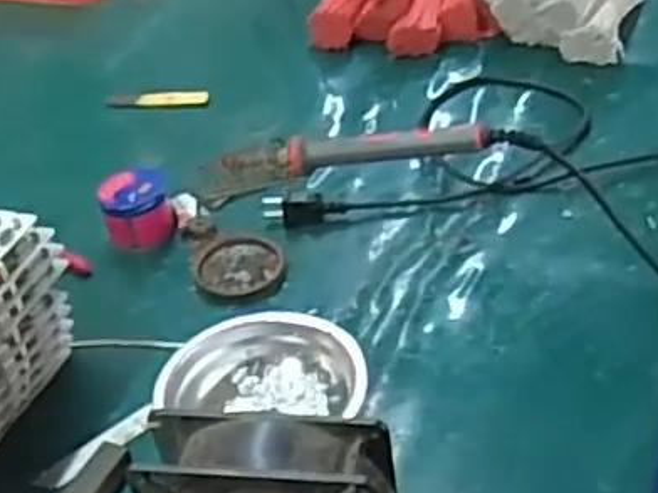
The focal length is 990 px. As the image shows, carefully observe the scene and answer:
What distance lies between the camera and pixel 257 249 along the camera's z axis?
2.458 feet

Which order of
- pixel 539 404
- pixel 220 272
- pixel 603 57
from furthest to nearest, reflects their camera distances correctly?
pixel 603 57
pixel 220 272
pixel 539 404

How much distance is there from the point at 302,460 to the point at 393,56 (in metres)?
0.57

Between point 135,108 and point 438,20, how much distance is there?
0.30 metres

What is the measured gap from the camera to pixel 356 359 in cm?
60.5

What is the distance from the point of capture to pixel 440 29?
943mm

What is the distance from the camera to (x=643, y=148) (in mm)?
803

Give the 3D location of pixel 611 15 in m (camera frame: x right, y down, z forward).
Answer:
(0.255, -0.207, 0.911)

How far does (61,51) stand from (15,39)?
0.06m

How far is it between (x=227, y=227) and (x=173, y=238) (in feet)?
0.14

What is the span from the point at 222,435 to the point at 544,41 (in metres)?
0.58

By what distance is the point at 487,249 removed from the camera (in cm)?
72.3

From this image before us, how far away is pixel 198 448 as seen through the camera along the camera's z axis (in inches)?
18.26

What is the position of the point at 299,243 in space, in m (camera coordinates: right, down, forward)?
(-0.022, -0.001, 0.762)

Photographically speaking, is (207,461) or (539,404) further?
(539,404)

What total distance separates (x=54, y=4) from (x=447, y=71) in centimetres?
45.9

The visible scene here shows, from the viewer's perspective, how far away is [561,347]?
63.7cm

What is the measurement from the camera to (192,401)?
609 mm

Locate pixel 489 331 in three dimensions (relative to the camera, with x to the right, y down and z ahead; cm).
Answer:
(10.8, 5.7, 66.5)

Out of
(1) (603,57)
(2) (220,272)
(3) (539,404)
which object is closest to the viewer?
(3) (539,404)

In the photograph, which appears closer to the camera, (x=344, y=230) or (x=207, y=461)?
(x=207, y=461)

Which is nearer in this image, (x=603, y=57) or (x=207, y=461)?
(x=207, y=461)

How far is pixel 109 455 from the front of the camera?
59.8 centimetres
